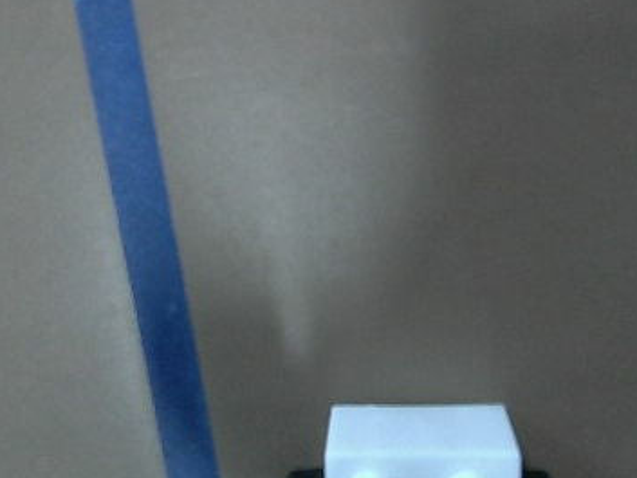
How far does the spot at pixel (630,372) lie from the point of view of this shot? (Unit: centimetres) No need to be exact. Spell it out.
Fifteen centimetres

Length of the straight line joining the spot at pixel (630,372) and the spot at pixel (44,475)? (Unit: centimetres) No need to be exact. Spell it out.
Twelve centimetres

distance camera the spot at pixel (260,193)
(Unit: centimetres) No need to be exact. Spell it out.
Fifteen centimetres

Give me the range from the camera to the spot at pixel (44,475). (Unit: centimetres) No need to be exact. Spell it out.
Seventeen centimetres

